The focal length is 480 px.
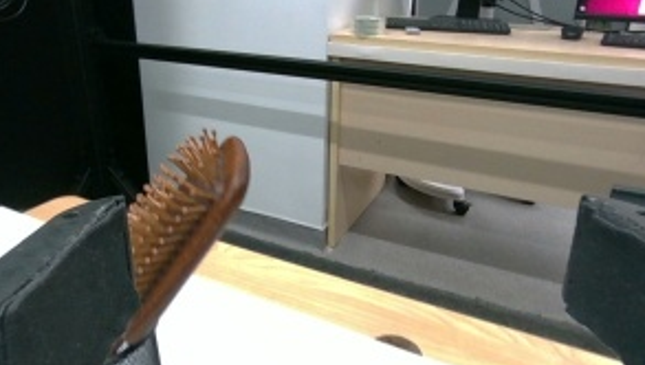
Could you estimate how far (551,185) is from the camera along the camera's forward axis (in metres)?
1.337

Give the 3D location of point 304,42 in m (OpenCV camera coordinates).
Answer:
(-0.054, -0.418, 1.430)

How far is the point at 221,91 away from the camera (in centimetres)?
164.3

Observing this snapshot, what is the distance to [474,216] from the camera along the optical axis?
6.485 ft

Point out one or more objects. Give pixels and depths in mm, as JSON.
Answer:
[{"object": "hairbrush", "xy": [188, 216], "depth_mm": 240}]

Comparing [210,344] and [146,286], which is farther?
[210,344]

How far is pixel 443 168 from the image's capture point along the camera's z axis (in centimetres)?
145.4

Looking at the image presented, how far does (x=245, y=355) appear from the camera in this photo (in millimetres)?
405

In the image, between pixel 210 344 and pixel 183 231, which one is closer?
pixel 183 231

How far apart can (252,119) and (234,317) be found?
123.8cm

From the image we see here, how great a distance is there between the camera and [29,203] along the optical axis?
1.559 meters

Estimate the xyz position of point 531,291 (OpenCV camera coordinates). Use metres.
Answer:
(0.666, 0.348, 1.544)

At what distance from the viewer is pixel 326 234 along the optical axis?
66.28 inches

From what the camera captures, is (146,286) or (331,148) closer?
(146,286)

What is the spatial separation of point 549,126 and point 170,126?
1281mm

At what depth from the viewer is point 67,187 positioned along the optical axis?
165.0 centimetres

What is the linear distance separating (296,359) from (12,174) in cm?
145.6

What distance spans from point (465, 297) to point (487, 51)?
74.3cm
